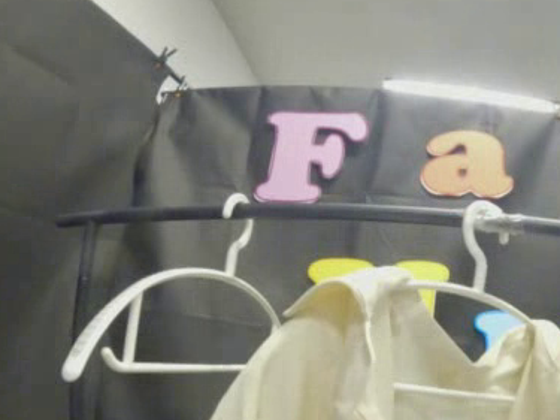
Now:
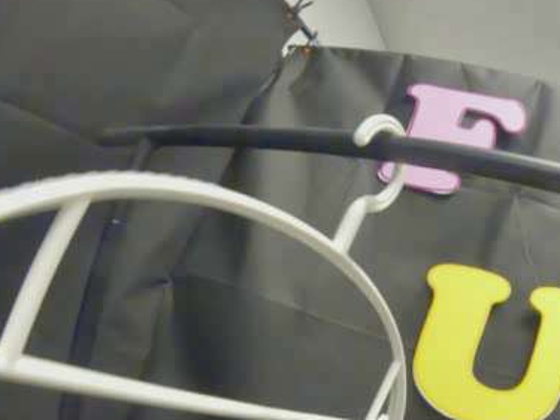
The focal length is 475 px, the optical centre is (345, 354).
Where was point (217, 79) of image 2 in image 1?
[108, 141]
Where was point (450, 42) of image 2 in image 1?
[306, 55]
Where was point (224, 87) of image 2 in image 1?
[115, 146]
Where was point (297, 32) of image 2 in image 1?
[167, 78]
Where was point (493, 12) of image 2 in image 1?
[340, 20]
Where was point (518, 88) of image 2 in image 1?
[359, 101]
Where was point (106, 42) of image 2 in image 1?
[15, 124]
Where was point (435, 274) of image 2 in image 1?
[313, 269]
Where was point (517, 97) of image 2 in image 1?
[358, 110]
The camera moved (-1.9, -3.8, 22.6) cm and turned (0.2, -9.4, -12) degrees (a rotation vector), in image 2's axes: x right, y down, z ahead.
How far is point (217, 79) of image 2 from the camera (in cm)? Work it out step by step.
In image 1: (108, 141)
Lens distortion: too large to triangulate
Depth by eye ≈ 89.4 cm
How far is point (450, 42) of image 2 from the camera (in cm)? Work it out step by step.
In image 1: (306, 55)
Lens distortion: too large to triangulate
Depth by eye ≈ 198.1 cm
